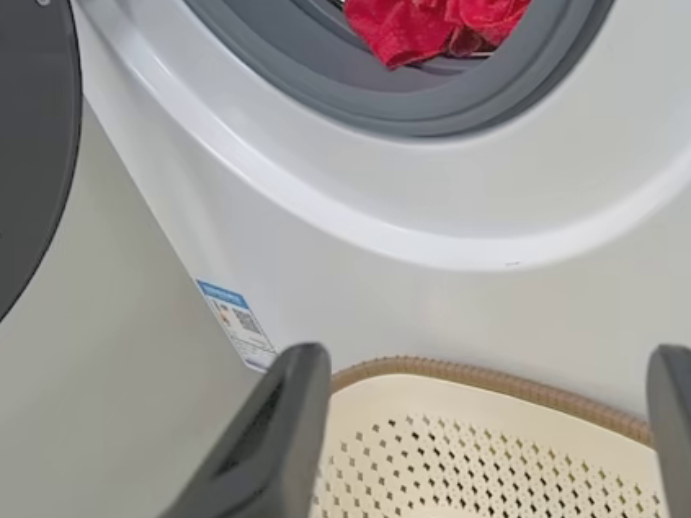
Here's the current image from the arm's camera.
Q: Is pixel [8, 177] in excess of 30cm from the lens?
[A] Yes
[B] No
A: A
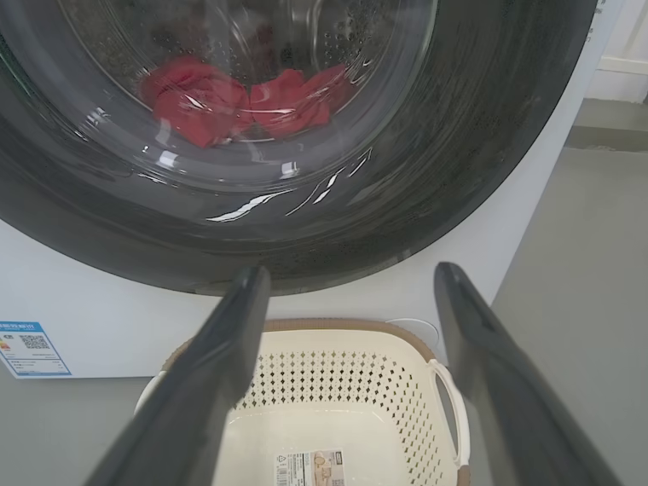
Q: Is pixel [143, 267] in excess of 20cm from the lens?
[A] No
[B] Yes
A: B
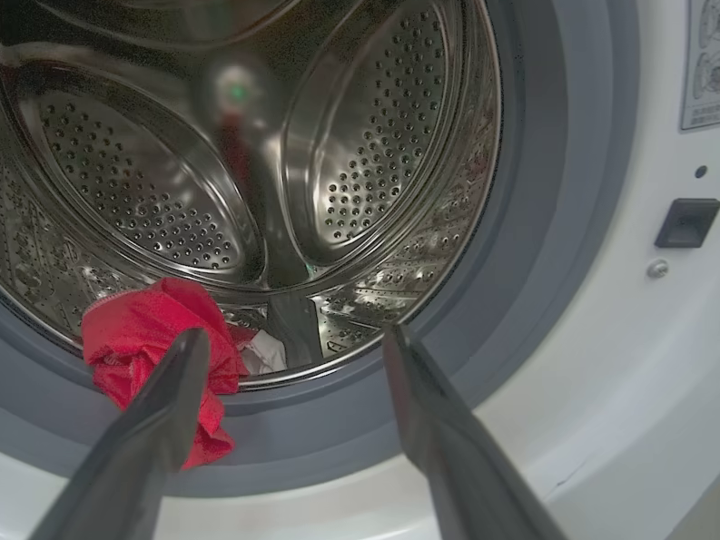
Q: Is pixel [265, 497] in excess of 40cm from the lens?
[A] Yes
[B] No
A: B
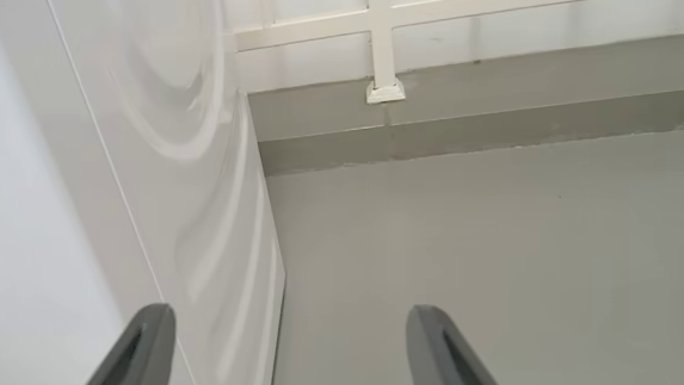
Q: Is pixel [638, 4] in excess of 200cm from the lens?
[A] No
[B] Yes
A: A
